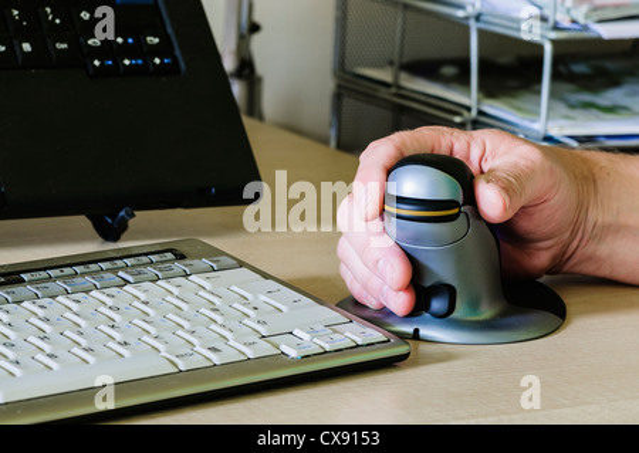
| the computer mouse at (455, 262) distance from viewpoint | 75.6 centimetres. |
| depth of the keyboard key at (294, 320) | 73.1 centimetres. |
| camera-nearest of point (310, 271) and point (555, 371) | Point (555, 371). |
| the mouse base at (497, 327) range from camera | 75.9 centimetres. |
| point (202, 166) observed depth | 91.8 centimetres. |
